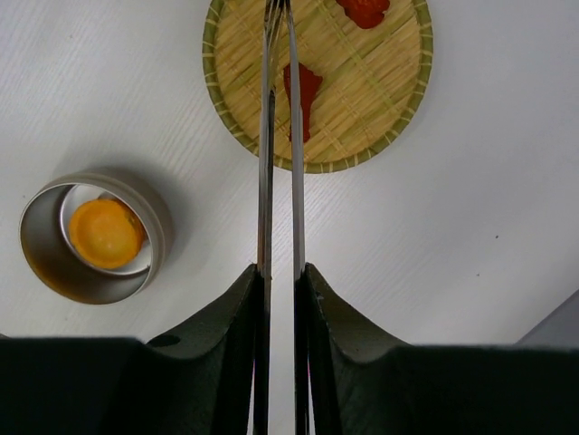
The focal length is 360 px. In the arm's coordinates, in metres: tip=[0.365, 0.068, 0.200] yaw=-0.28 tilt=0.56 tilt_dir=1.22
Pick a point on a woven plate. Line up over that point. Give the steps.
Woven plate: pixel (374, 70)
Going straight down, the gripper lands at: (275, 180)
Gap right in the image: about 0.081 m
Gap up in the image: about 0.093 m
Image right, in the arm's axes = (cos(yaw), sin(yaw)) = (cos(-0.28), sin(-0.28)) = (0.961, -0.276)
Image up, in the arm's axes = (-sin(yaw), cos(yaw)) = (0.276, 0.961)
Move = gap right * image right + gap up * image up = 0.081 * (0.961, -0.276) + 0.093 * (0.276, 0.961) = (0.104, 0.067) m
Goal = tip + move = (0.365, 0.068) + (0.104, 0.067) = (0.469, 0.135) m
Length of the move = sqrt(0.104^2 + 0.067^2) = 0.124 m
Lined up before the move (within 0.02 m)? 0.124 >= 0.02, so no
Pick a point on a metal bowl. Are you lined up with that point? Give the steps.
Metal bowl: pixel (52, 258)
Going straight down, the gripper lands at: (275, 180)
Gap right in the image: about -0.198 m
Gap up in the image: about -0.064 m
Image right, in the arm's axes = (cos(yaw), sin(yaw)) = (cos(-0.28), sin(-0.28)) = (0.961, -0.276)
Image up, in the arm's axes = (-sin(yaw), cos(yaw)) = (0.276, 0.961)
Move = gap right * image right + gap up * image up = -0.198 * (0.961, -0.276) + (-0.064) * (0.276, 0.961) = (-0.208, -0.007) m
Goal = tip + move = (0.365, 0.068) + (-0.208, -0.007) = (0.157, 0.061) m
Length of the move = sqrt((-0.208)^2 + (-0.007)^2) = 0.208 m
Lined up (within 0.02 m)? 0.208 >= 0.02, so no
